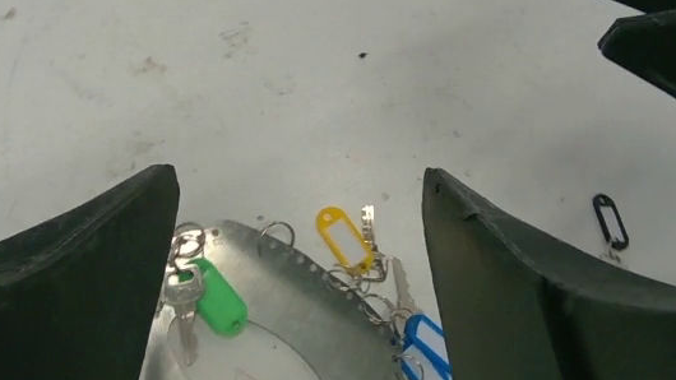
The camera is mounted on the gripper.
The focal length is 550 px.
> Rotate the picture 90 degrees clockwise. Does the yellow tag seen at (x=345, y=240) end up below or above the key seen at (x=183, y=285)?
Below
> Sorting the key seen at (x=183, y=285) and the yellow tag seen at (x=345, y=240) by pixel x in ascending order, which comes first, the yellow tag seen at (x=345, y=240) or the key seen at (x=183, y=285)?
The key
